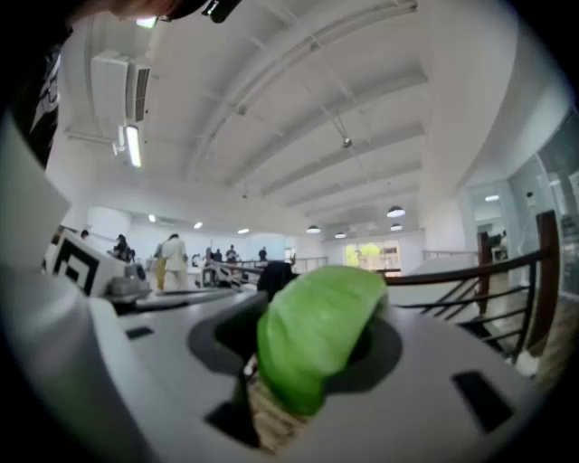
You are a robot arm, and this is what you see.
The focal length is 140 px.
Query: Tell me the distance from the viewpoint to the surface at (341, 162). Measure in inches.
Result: 132.5 inches
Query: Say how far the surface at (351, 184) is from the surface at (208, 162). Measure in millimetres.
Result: 4418 millimetres
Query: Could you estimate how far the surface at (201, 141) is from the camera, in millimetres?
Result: 2176 millimetres
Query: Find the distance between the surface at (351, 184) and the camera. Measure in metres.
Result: 4.311 metres
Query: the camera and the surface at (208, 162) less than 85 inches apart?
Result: no
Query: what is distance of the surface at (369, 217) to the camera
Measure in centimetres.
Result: 593.5 centimetres
